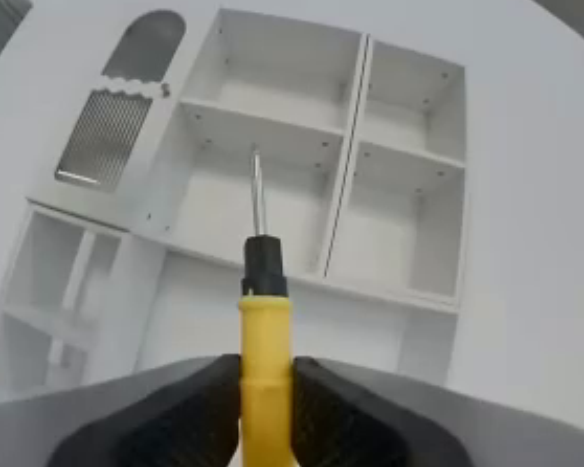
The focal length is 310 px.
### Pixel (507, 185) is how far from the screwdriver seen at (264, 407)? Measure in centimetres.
Roughly 104.5 centimetres in a straight line.

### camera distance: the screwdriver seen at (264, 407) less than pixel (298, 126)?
Yes

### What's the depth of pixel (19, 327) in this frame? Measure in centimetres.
Roughly 61.0 centimetres from the viewpoint.

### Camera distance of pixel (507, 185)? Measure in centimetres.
Pixel (507, 185) sits about 87.6 centimetres away.

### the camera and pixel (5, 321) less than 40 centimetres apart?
No

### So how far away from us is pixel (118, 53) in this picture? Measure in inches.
Estimated at 26.4 inches.

